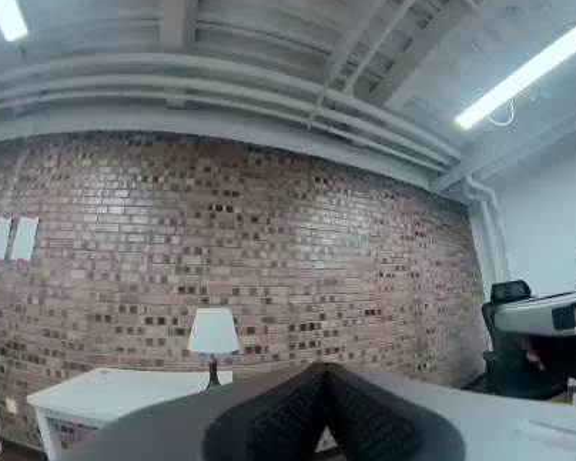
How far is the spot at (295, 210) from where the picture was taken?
The image puts the spot at (295, 210) at a depth of 1.63 metres.
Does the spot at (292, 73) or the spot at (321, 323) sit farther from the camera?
Of the spot at (292, 73) and the spot at (321, 323), the one farther from the camera is the spot at (292, 73).
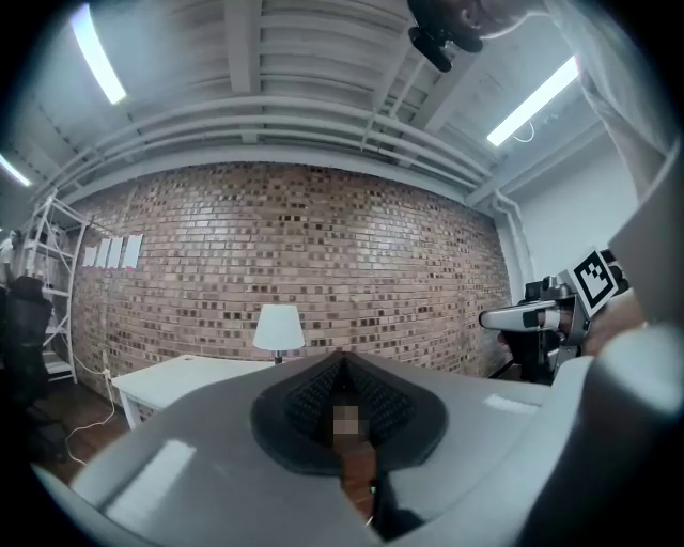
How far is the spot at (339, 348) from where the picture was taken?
The image puts the spot at (339, 348) at a depth of 1.06 metres.
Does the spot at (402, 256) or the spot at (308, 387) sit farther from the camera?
Of the spot at (402, 256) and the spot at (308, 387), the one farther from the camera is the spot at (402, 256).
